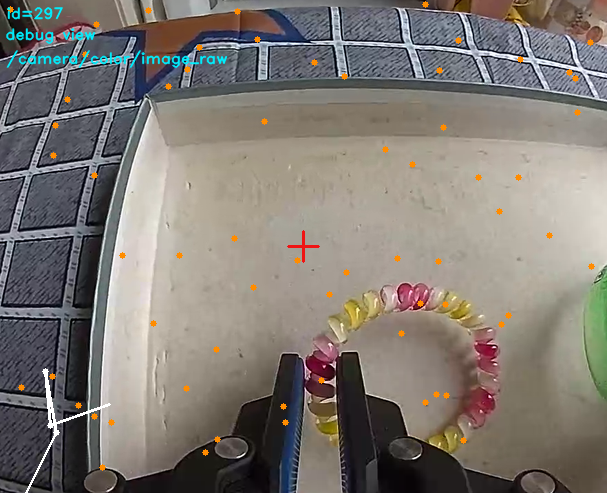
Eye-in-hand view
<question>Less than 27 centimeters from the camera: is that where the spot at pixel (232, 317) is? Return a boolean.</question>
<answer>True</answer>
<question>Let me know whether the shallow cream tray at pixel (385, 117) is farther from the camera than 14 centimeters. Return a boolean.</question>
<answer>True</answer>
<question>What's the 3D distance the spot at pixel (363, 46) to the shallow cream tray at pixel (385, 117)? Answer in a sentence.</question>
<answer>From the spot at pixel (363, 46) to the shallow cream tray at pixel (385, 117) it is 7.1 centimeters.</answer>
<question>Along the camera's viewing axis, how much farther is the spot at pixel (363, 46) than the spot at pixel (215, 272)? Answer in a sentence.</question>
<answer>The extra depth of the spot at pixel (363, 46) over the spot at pixel (215, 272) is 6.1 centimeters.</answer>
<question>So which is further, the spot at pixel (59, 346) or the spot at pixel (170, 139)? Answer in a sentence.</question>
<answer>Between the spot at pixel (59, 346) and the spot at pixel (170, 139), the more distant from the lens is the spot at pixel (170, 139).</answer>
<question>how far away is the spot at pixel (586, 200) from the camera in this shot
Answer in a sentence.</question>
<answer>The camera sees the spot at pixel (586, 200) at a depth of 18.0 centimeters.</answer>
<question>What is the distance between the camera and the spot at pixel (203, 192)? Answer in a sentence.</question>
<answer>Measured from the camera, the spot at pixel (203, 192) is 18.2 centimeters away.</answer>
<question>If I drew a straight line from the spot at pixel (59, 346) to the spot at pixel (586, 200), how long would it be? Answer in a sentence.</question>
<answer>Taking depth into account, the spot at pixel (59, 346) and the spot at pixel (586, 200) are 25.6 centimeters apart.</answer>
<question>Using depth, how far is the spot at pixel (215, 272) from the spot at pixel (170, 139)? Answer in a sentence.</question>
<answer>The vector from the spot at pixel (215, 272) to the spot at pixel (170, 139) has a length of 6.9 centimeters.</answer>
